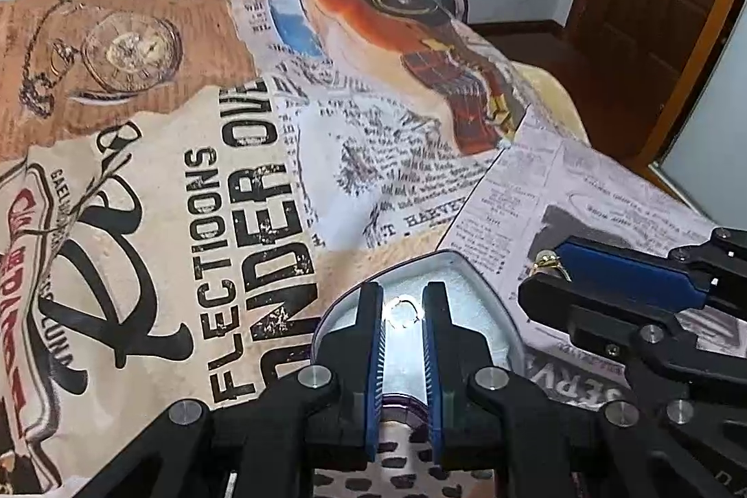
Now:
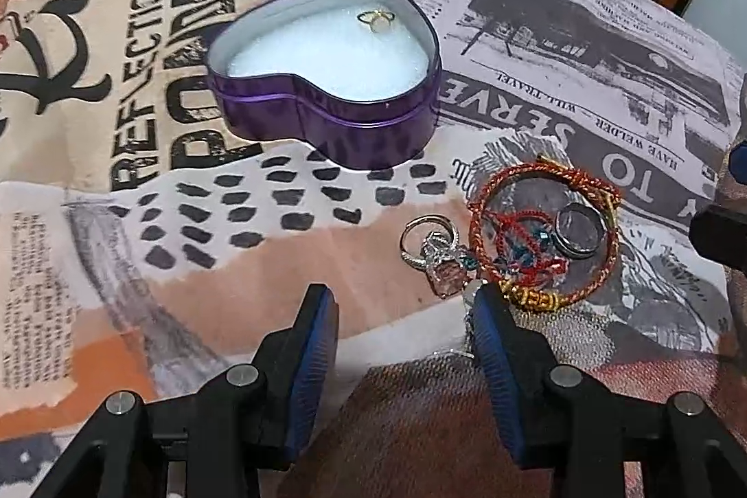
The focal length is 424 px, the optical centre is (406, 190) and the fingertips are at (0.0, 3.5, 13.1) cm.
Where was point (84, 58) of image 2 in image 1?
[152, 298]
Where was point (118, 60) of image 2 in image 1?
[192, 307]
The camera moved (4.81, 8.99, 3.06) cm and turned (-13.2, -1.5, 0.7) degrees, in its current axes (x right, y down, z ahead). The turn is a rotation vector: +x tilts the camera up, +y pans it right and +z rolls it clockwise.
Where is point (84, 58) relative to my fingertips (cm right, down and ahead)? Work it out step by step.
Match in image 1: (152, 298)
Lens distortion: too large to triangulate
Depth ≈ 18.0 cm
Right of the camera ≈ -18.3 cm
Down from the camera ≈ -7.5 cm
Offset = (right, down, depth) − fingertips = (-18.3, -7.5, 18.0) − (0.0, 3.5, 13.1) = (-18.3, -11.0, 4.9) cm
Between the fingers? no
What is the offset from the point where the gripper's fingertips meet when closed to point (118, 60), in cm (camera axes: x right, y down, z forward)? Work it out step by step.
Match in image 1: (192, 307)
Lens distortion: too large to triangulate
Depth ≈ 18.7 cm
Right of the camera ≈ -16.0 cm
Down from the camera ≈ -7.2 cm
Offset = (right, down, depth) − fingertips = (-16.0, -7.2, 18.7) − (0.0, 3.5, 13.1) = (-16.0, -10.7, 5.6) cm
Between the fingers? no
